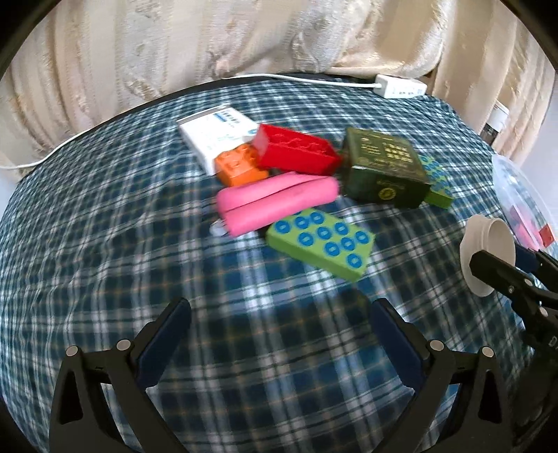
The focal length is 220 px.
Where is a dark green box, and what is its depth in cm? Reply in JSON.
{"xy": [382, 167], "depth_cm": 13.4}
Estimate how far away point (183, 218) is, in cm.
14.5
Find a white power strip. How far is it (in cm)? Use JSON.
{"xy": [394, 87], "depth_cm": 29.6}
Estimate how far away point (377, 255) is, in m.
0.132
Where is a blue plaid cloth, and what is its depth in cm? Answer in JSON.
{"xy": [281, 363], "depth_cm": 9.6}
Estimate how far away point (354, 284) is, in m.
0.121
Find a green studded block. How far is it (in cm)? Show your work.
Position in the image: (313, 236)
Opposite edges: (276, 221), (367, 259)
Size in pixels = √((367 - 276)² + (259 - 221)²) = 99 px
Physical size ≈ 5.7 cm
Depth = focal length · physical size / size in pixels = 220 · 5.7 / 99 = 12.7 cm
